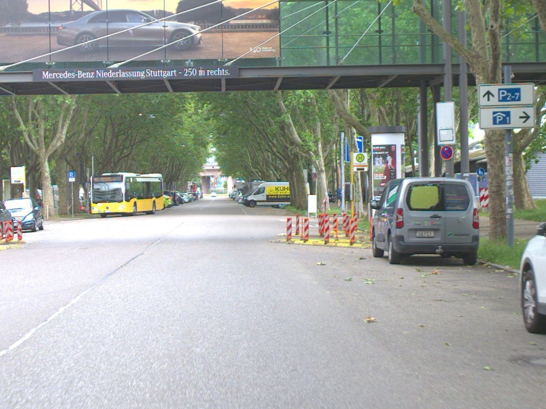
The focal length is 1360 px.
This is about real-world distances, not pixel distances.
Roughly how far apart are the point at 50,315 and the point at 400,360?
238 inches

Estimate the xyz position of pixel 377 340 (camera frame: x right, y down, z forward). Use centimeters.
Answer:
(108, 140, 1404)

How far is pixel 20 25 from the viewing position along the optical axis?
40225 millimetres

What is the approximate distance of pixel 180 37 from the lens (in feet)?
132

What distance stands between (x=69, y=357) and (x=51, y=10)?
2905 centimetres

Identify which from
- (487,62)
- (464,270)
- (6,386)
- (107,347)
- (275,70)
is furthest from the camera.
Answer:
(275,70)

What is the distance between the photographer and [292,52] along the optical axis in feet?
133

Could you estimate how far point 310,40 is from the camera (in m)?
40.7

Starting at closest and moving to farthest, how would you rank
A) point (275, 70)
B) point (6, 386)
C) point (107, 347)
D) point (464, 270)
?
point (6, 386), point (107, 347), point (464, 270), point (275, 70)

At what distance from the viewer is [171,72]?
39714 millimetres

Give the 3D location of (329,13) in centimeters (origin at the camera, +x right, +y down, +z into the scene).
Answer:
(166, -558, 3992)

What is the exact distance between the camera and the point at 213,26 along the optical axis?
40.4m

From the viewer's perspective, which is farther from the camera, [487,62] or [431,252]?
[487,62]

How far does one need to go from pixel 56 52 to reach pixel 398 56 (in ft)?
33.2

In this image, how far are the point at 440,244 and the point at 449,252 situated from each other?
0.80ft

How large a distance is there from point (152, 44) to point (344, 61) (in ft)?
18.8

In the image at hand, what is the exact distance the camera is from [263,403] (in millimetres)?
9765

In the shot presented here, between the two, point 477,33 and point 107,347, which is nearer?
point 107,347

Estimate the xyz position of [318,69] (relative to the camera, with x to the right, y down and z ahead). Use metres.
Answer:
(1.34, -3.93, 39.94)

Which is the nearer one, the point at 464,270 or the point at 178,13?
the point at 464,270

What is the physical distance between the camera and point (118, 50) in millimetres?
40270

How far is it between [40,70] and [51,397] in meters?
30.9

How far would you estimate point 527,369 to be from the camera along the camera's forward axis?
12.0m
